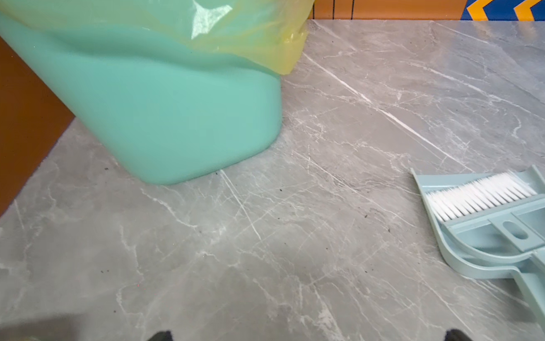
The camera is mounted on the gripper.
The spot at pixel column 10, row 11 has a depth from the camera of 15.0 centimeters.
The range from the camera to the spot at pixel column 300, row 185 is 29.8 centimeters.
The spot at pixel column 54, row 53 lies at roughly 19.6 centimeters from the camera.
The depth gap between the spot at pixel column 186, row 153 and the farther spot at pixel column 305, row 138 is 5.5 centimeters.
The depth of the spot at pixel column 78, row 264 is 27.9 centimeters.
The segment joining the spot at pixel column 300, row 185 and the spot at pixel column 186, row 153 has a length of 11.7 centimeters.
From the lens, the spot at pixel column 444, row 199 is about 25.9 centimeters away.
